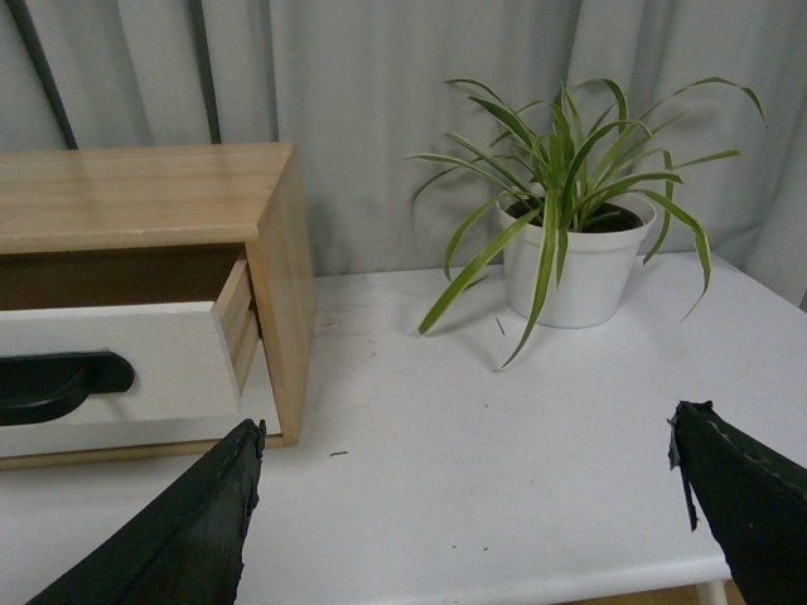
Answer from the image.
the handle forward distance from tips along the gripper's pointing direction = 0.13 m
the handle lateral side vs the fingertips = left
